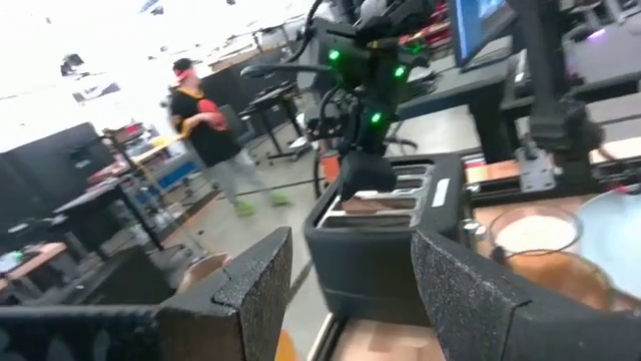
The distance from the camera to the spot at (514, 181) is 66.5 centimeters.
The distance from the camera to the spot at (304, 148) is 457.2 centimeters.
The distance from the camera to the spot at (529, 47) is 50.6 centimeters.
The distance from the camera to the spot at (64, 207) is 254.5 centimeters.
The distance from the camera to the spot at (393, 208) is 46.7 centimeters.
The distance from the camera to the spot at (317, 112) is 38.9 centimeters.
